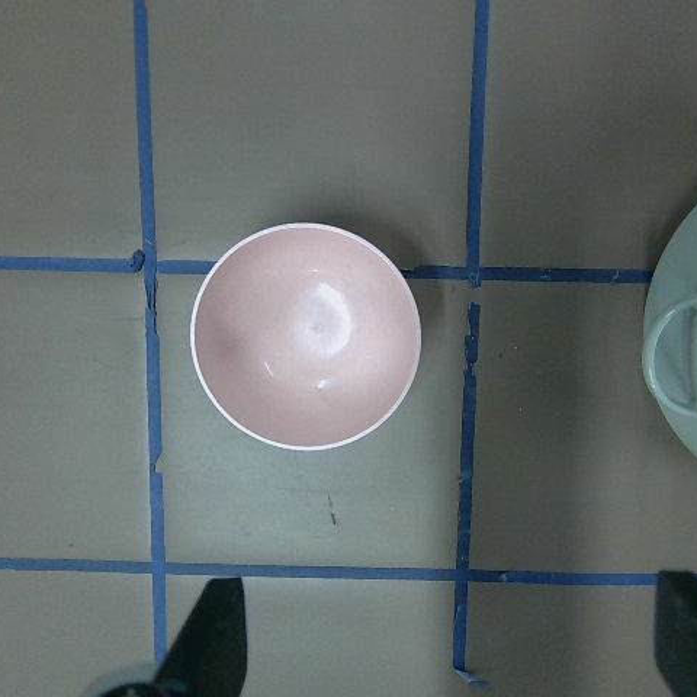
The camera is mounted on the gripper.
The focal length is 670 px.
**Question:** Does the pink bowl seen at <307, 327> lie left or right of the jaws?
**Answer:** left

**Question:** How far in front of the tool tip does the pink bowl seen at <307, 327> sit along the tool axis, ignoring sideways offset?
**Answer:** around 13.4 in

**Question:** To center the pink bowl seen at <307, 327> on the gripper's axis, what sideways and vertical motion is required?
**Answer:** left by 3.1 in, up by 1.4 in

